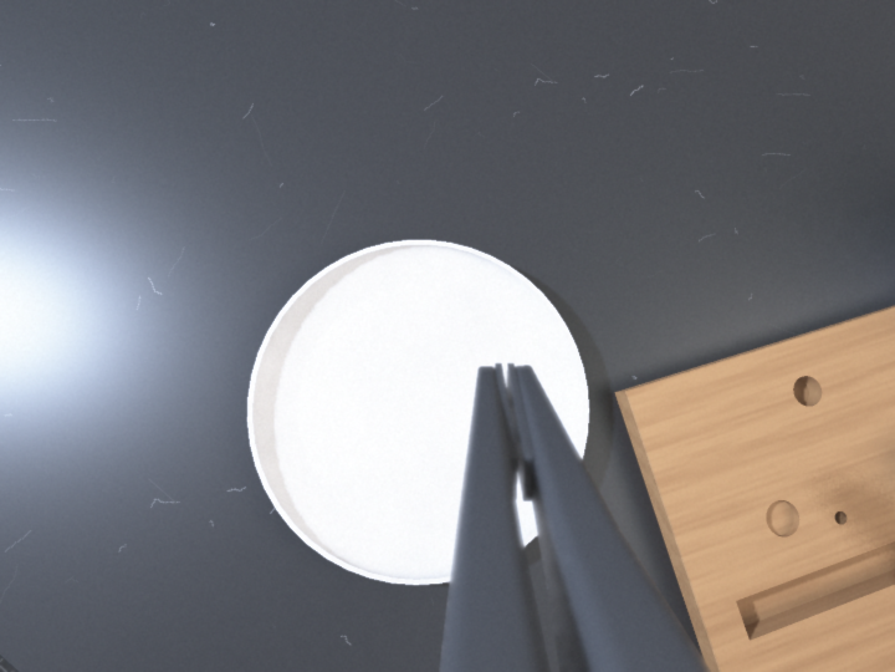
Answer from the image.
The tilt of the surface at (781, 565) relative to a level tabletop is 0 deg.
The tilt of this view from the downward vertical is 10 deg.
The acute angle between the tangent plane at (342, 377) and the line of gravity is 90 deg.
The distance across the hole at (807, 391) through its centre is 14 millimeters.
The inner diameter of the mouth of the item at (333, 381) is 139 millimeters.
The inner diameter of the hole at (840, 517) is 6 millimeters.
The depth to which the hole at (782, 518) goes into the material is 3 millimeters.
